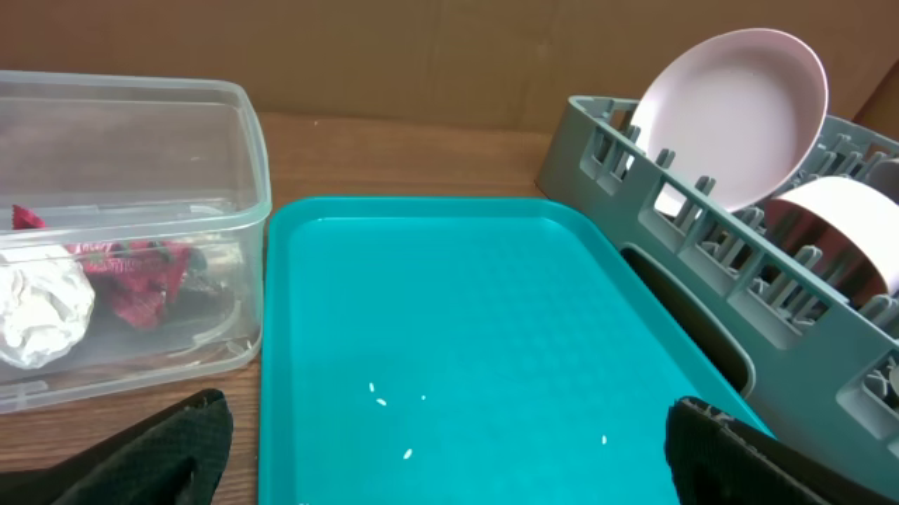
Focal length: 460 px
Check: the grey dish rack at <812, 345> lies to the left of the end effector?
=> Nope
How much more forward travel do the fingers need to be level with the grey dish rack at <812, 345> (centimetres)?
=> 15.5
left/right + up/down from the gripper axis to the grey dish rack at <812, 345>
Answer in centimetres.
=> 22.4 to the right / 10.1 down
